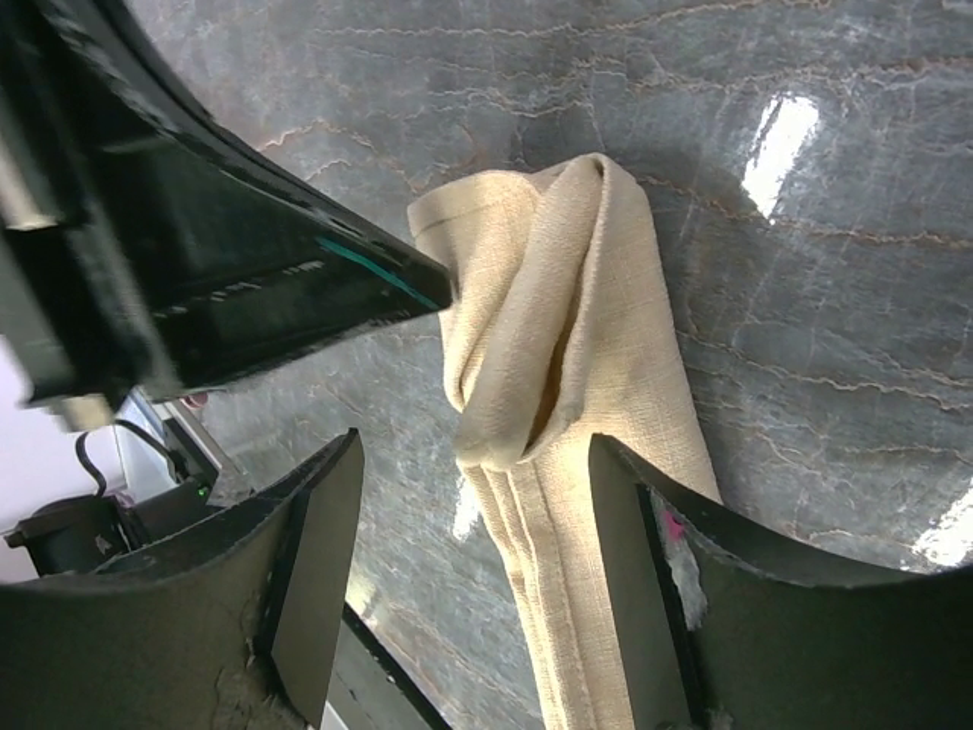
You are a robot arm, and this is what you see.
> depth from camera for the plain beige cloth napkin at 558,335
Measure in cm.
Around 15.1 cm.
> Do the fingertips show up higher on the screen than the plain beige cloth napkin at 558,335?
No.
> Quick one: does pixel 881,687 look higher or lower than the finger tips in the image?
Lower.
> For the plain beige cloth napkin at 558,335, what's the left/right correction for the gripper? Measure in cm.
Right by 2.1 cm.
